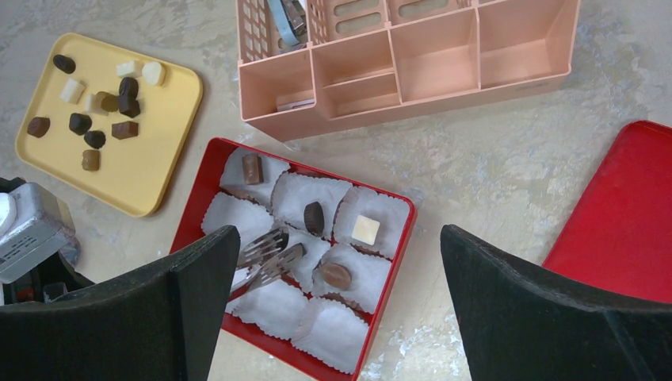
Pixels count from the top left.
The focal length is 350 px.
Quick one: depth of the surface at (305,281), in cm? A rough figure will do. Answer in a sentence.
The surface at (305,281) sits 40 cm from the camera.

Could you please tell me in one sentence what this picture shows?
It shows a grey surface from above, with a red box partly filled with chocolate-like pieces, a yellow tray of similar pieces, a pink compartmented organiser and a flat red item, as metal tongs reach into the box.

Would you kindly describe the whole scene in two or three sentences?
A red box with white paper-lined compartments sits on a mottled grey surface, holding a few brown, dark and cream pieces that look like chocolates, with metal tongs reaching into it. A yellow tray at the upper left holds more such pieces, a pink organiser stands at the top, and a flat red item lies at the right. Dark gripper fingers show at the bottom of the view, and part of a grey and black device is at the left edge.

how much behind the cream square at (365,229) is the yellow tray at (158,151)
Use cm. A rough figure will do. Answer in a sentence.
Relative to the camera, the yellow tray at (158,151) is deeper than the cream square at (365,229) by 11 cm.

Estimate the camera's range to the box at (198,208). Use cm. A rough figure will do. Answer in a sentence.
In camera coordinates, the box at (198,208) has a depth of 42 cm.

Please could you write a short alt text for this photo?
Metal tongs reaching into a red box of chocolate-like pieces, beside a yellow tray and a pink organiser.

